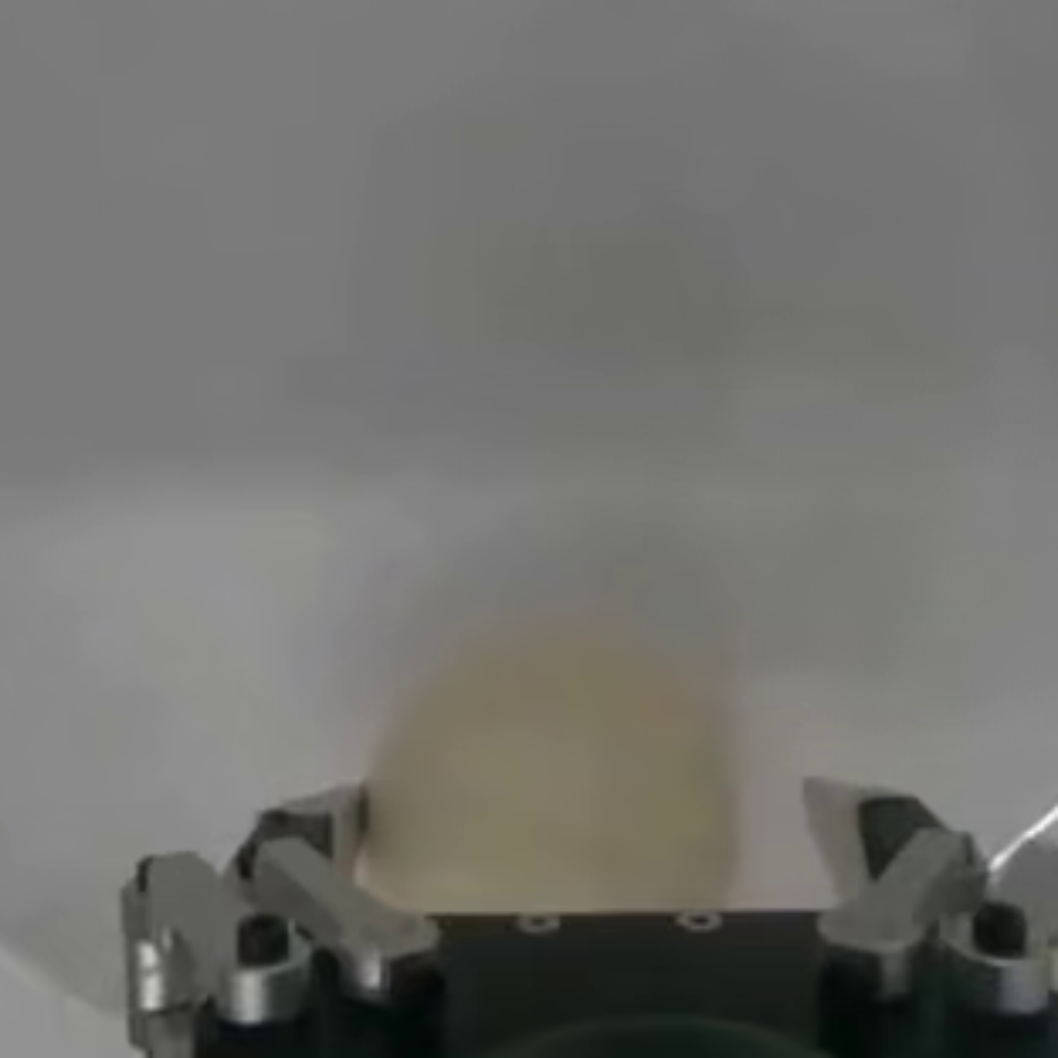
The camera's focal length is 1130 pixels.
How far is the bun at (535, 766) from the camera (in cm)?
24.3
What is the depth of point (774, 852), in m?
0.25
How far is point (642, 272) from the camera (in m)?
0.23
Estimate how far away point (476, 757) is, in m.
0.24
